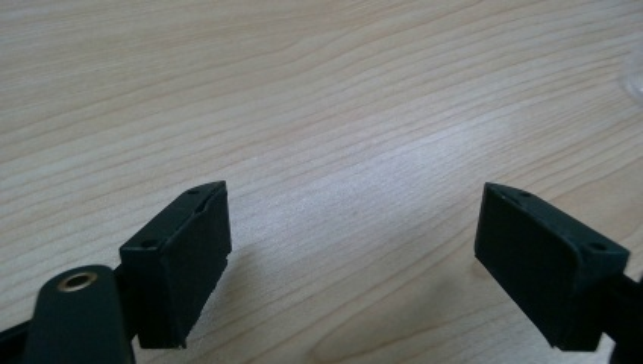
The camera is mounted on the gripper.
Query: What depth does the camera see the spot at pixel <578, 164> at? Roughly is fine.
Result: 0.13 m
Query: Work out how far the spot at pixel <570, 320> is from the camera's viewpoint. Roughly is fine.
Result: 0.06 m
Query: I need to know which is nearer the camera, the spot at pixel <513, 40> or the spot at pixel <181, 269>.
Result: the spot at pixel <181, 269>
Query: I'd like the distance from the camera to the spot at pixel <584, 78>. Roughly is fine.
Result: 0.16 m
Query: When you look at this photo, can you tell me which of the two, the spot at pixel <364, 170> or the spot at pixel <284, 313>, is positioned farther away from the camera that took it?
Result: the spot at pixel <364, 170>
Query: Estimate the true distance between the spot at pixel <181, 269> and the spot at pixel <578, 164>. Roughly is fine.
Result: 0.15 m
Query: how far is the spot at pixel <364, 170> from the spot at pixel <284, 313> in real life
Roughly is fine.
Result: 0.06 m
